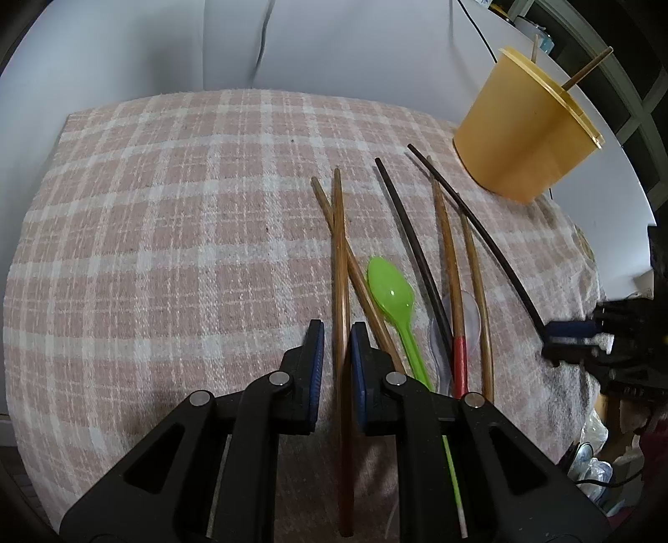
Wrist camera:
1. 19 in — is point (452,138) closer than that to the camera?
yes
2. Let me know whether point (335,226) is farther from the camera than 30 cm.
no
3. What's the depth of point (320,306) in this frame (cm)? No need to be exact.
That's 11 cm.
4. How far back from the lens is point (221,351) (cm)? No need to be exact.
Point (221,351) sits about 9 cm away.
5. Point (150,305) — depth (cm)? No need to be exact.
The depth is 8 cm.
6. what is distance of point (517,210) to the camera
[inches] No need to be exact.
Around 8 in.
